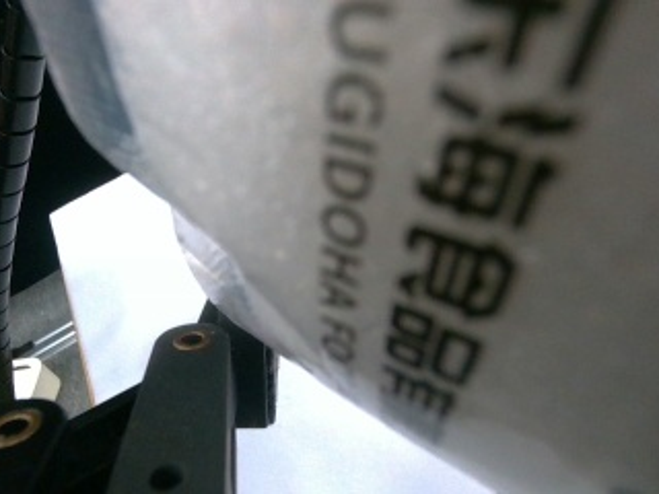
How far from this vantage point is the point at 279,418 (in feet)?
0.68

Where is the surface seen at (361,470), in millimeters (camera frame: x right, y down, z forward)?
(13, 93, 186)

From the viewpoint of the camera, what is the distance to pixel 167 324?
0.859 ft

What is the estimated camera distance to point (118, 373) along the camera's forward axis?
0.809 feet

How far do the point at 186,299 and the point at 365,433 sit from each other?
0.452 ft

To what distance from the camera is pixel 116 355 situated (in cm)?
25.6

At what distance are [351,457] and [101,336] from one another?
0.17 m

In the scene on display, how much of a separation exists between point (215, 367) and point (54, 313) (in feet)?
4.59

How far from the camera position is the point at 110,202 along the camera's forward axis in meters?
0.36

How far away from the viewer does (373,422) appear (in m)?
0.20

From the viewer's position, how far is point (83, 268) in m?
0.31

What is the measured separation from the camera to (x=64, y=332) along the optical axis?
3.871ft

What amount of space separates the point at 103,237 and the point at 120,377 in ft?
0.43

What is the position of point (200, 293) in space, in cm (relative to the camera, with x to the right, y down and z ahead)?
(-8.0, 2.9, 27.3)
